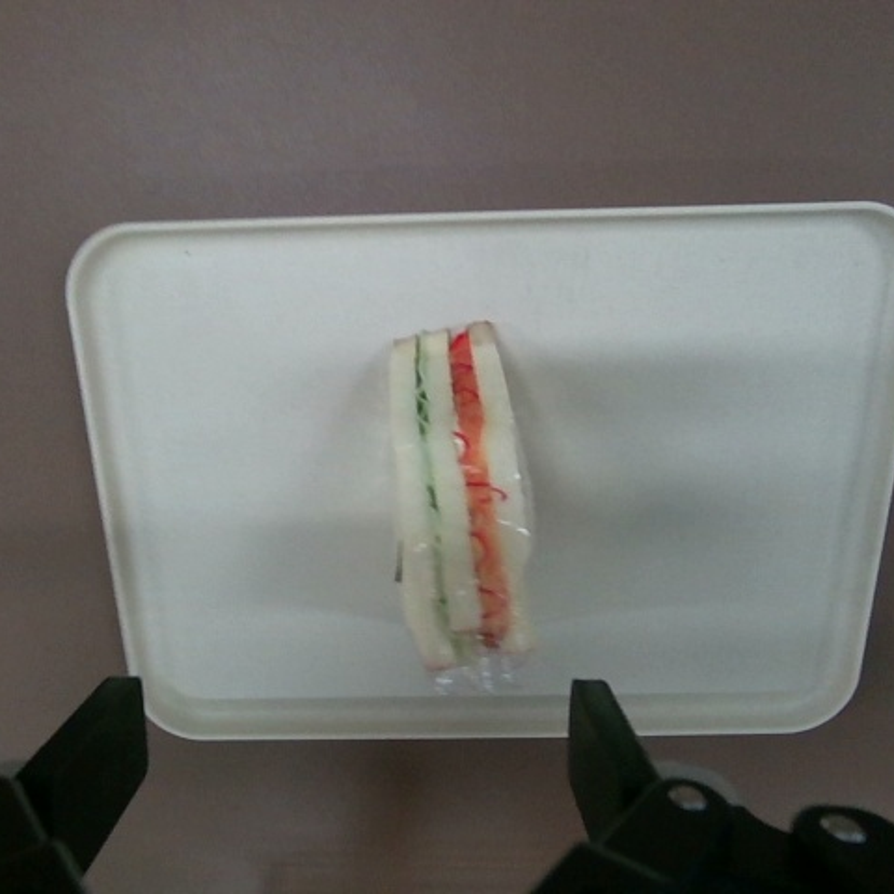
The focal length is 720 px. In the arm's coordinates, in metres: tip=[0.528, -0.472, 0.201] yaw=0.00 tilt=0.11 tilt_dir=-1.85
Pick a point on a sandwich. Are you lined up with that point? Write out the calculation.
Sandwich: at (457, 496)
Where the gripper would land: (394, 497)
Gap right in the picture ≈ 0.025 m
Gap up in the picture ≈ 0.002 m
Picture right, in the arm's axes = (cos(yaw), sin(yaw)) = (cos(0.00), sin(0.00)) = (1.000, 0.000)
Picture up, in the arm's axes = (-sin(yaw), cos(yaw)) = (0.000, 1.000)
Move = gap right × picture right + gap up × picture up = 0.025 × (1.000, 0.000) + 0.002 × (0.000, 1.000) = (0.025, 0.002) m
New position = tip + move = (0.528, -0.472) + (0.025, 0.002) = (0.553, -0.470) m
Distance to move = √(0.025² + 0.002²) = 0.025 m
Lined up (within 0.02 m)? 0.025 ≥ 0.02, so no
